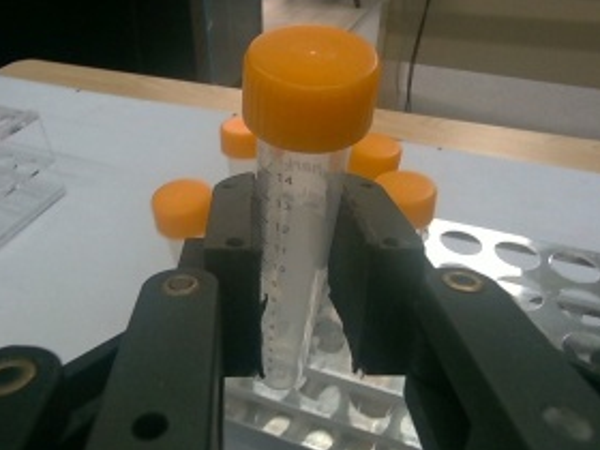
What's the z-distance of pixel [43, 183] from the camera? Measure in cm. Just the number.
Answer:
36.3
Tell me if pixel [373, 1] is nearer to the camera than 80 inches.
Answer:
No
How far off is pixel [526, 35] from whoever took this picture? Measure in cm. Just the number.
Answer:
136.7
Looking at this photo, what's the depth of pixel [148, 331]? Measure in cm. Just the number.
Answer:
6.2
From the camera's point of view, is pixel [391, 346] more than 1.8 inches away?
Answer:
Yes
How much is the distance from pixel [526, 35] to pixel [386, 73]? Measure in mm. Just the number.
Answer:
413
